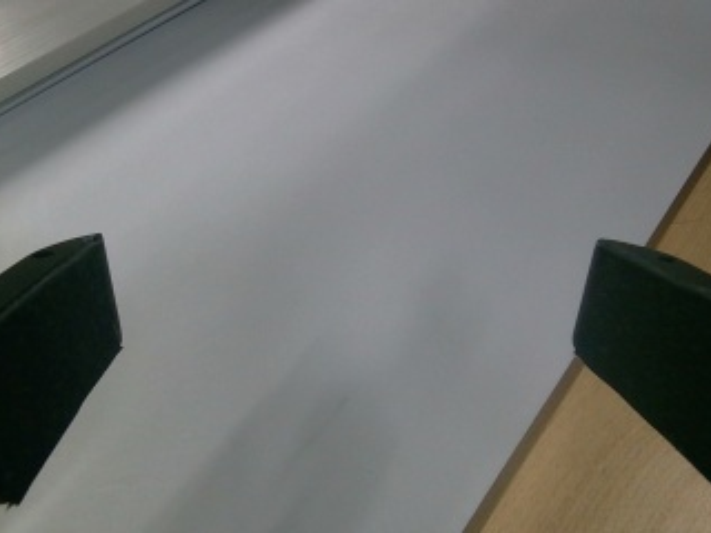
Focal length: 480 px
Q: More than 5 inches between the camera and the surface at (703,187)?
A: Yep.
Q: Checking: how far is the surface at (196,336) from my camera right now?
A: Roughly 6.0 inches from the viewpoint.
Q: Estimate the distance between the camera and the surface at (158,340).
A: 5.9 inches from the camera.
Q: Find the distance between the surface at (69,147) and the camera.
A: Somewhere near 7.8 inches.
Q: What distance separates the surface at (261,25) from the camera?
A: About 9.9 inches.
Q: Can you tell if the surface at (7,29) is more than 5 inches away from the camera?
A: Yep.
